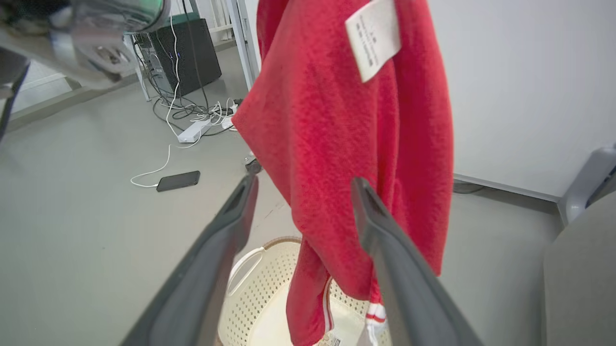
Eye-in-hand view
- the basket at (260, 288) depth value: 19.1 inches.
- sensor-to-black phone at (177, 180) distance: 36.8 inches.
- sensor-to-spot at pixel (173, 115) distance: 57.7 inches.
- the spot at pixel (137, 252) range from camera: 26.8 inches.
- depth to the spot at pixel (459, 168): 26.7 inches.
